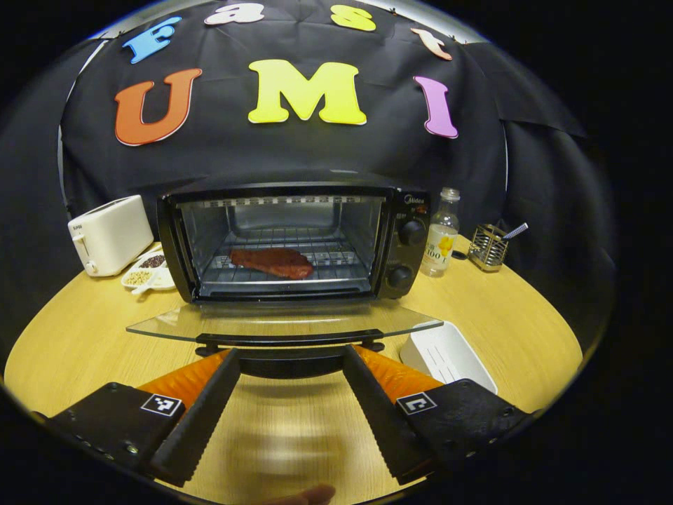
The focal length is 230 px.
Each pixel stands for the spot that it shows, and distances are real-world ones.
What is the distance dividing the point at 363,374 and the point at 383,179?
0.283 meters

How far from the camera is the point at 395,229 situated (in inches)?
10.30

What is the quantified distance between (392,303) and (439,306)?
8.6 cm

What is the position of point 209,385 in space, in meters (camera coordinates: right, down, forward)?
(-0.059, 0.076, 0.079)

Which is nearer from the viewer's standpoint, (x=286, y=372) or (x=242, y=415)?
(x=286, y=372)

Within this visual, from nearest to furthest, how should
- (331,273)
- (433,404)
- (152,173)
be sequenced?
(433,404)
(331,273)
(152,173)

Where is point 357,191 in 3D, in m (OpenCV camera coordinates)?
(0.026, -0.077, 0.241)

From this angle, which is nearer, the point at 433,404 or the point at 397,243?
the point at 433,404

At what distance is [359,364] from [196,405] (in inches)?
3.62

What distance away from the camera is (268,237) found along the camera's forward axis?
423mm

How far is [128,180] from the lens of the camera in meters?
0.404

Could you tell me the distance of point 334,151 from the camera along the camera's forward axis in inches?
22.87

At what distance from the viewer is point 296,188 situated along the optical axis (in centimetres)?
22.6

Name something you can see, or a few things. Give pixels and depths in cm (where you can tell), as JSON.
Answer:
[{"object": "food", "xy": [272, 261], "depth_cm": 30.5}, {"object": "wire rack", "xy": [338, 254]}, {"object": "electric oven", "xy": [296, 242], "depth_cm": 41.4}, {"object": "round wooden tabletop", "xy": [79, 344]}, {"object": "white toaster", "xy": [108, 235], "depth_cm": 26.6}, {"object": "white tray", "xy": [444, 356], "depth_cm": 23.8}]

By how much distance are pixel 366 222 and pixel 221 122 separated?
20.12 inches

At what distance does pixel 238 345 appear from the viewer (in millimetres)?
134

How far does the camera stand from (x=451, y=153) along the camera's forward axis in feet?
2.088

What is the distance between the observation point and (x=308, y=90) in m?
0.486
